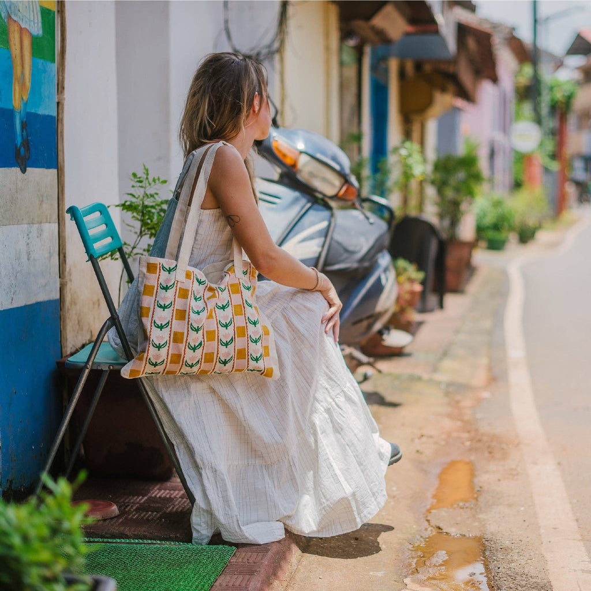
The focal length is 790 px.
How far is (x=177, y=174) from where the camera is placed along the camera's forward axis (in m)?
4.59

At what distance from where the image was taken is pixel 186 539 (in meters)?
3.01

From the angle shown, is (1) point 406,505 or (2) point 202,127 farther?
(1) point 406,505

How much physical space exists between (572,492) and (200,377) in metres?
2.05

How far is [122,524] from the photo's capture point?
3.11m

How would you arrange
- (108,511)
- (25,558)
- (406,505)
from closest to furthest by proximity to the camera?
(25,558) < (108,511) < (406,505)

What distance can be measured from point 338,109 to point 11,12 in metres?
5.61

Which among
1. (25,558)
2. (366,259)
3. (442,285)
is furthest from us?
(442,285)

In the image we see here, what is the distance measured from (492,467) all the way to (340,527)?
1563 mm

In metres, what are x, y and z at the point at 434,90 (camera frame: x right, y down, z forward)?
(2.12, -3.13, 12.10)

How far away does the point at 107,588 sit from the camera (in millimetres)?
1491

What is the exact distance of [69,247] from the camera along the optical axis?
3561mm

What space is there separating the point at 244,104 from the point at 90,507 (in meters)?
1.69

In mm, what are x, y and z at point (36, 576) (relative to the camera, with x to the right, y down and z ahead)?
(-439, 475, 1342)

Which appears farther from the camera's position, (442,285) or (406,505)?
(442,285)

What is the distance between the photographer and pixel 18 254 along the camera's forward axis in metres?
3.08

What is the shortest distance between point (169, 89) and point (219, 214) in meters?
1.97

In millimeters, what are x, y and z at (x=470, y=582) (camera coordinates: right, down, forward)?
(651, 1065, 2947)

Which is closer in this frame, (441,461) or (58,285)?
(58,285)

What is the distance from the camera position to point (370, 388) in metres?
5.84

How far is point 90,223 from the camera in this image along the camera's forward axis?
3.05 m

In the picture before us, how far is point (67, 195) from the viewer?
3.57 m

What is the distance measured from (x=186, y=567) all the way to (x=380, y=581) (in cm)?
74
